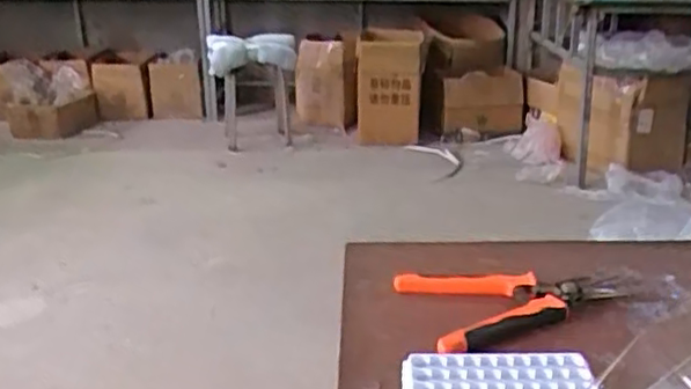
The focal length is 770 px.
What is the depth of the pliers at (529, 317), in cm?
68.0
